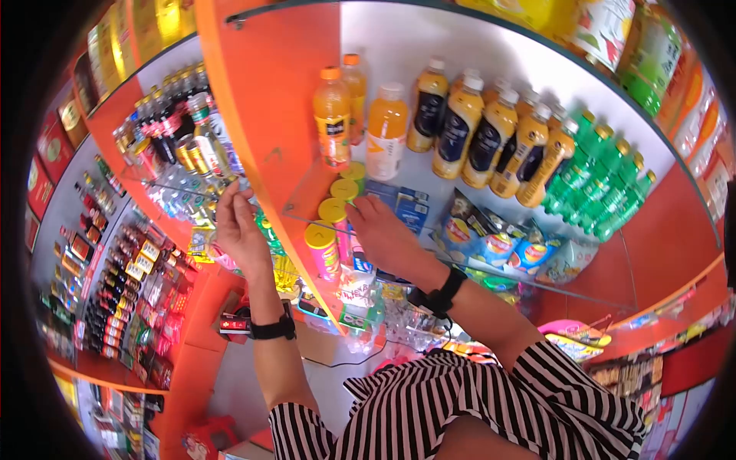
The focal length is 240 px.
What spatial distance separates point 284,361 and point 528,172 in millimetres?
530

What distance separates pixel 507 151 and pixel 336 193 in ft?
1.303

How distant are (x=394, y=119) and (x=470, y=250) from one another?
43.9 centimetres

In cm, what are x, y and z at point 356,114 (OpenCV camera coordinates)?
(-6.0, -25.0, 44.0)

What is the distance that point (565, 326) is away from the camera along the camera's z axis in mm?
511

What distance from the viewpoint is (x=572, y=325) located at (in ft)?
1.614

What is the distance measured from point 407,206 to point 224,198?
0.488m

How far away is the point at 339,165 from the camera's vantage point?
0.436 meters

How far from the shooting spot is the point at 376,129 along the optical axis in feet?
1.170

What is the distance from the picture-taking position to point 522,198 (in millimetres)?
444

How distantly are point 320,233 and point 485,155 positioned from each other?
1.236 feet

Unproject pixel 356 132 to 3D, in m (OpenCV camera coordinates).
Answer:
(-0.061, -0.218, 0.463)

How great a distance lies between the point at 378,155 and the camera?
394 millimetres

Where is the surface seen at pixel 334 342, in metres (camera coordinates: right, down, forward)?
(-0.407, 0.855, 1.711)

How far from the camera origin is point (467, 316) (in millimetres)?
292

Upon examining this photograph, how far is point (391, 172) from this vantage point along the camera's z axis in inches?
16.71

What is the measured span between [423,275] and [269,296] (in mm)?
211

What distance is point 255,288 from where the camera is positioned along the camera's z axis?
26.6 cm
